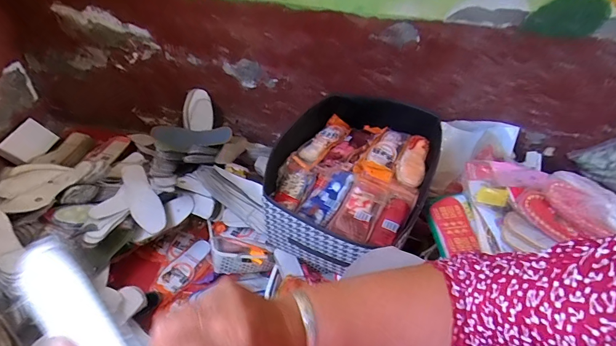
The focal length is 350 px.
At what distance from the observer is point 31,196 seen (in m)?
0.84

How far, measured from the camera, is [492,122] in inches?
44.07

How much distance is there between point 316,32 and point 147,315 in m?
0.88

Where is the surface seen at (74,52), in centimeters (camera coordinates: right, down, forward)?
(-76.7, -39.6, 114.1)

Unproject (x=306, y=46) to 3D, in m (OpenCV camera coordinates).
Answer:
(-0.006, -0.392, 1.082)

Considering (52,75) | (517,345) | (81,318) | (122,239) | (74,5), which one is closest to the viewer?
(81,318)

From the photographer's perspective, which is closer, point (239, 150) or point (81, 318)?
point (81, 318)

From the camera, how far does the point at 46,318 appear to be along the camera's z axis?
0.26 meters

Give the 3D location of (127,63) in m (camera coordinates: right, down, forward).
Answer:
(-0.597, -0.363, 1.152)

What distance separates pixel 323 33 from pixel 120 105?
78.1cm

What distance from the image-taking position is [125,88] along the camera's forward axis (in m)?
1.22

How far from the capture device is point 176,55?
1.13 m

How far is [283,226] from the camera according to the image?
2.382 ft

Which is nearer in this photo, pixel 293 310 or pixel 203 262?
pixel 293 310

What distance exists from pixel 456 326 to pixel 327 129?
707 millimetres

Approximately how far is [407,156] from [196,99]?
702mm

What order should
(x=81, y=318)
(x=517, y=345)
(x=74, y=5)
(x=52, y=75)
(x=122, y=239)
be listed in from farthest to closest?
(x=52, y=75)
(x=74, y=5)
(x=122, y=239)
(x=517, y=345)
(x=81, y=318)

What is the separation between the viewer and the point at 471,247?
67.3cm

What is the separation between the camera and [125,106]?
4.165 ft

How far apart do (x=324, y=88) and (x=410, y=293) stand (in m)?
0.93

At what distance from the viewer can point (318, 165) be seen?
870 millimetres

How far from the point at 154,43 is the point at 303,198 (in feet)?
2.37

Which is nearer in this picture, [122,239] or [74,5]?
[122,239]
